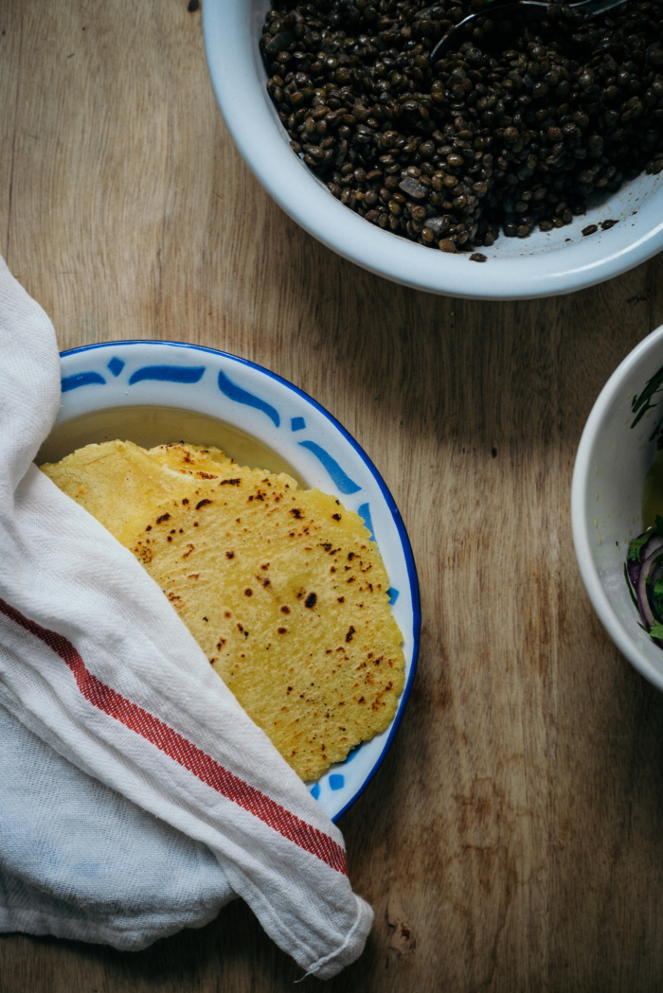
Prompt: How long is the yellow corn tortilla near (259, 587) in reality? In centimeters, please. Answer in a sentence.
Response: The true length of the yellow corn tortilla near (259, 587), not its pixel size, is 17.2 centimetres.

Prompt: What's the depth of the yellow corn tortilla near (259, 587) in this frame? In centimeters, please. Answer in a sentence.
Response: Looking through the camera, the yellow corn tortilla near (259, 587) is about 34.2 centimetres away.

